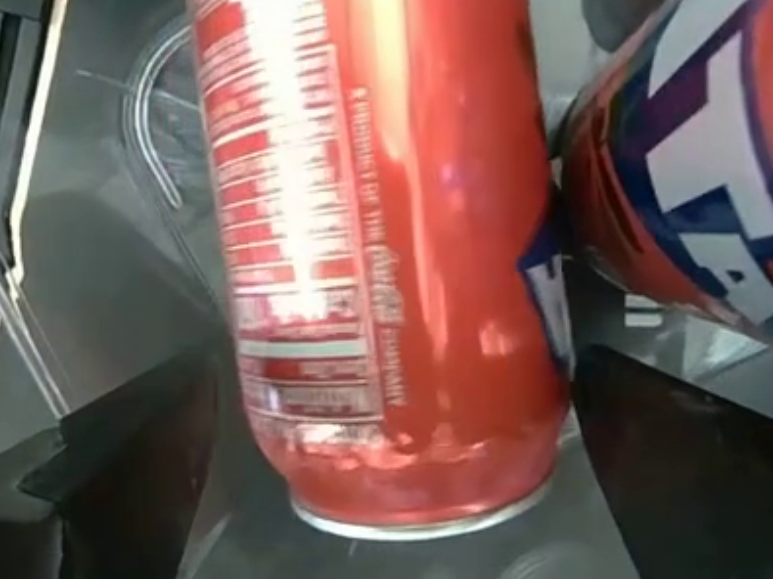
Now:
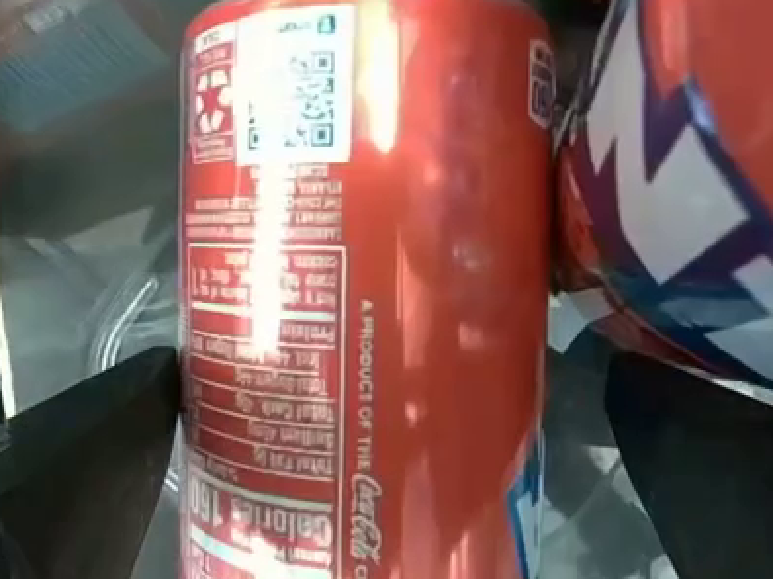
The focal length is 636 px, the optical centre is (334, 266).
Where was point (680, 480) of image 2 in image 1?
on the gripper
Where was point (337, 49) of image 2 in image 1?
out of view
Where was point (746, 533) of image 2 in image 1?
on the gripper
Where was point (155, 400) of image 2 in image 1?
on the gripper
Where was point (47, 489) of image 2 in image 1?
on the gripper
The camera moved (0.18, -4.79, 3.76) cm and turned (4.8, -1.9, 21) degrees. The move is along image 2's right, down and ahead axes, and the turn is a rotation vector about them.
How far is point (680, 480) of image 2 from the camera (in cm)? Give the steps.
In image 1: it moves with the camera, so can't triangulate
Depth ≈ 8.6 cm
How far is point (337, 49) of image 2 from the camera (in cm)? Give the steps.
In image 1: out of view, so can't triangulate
Depth ≈ 8.1 cm
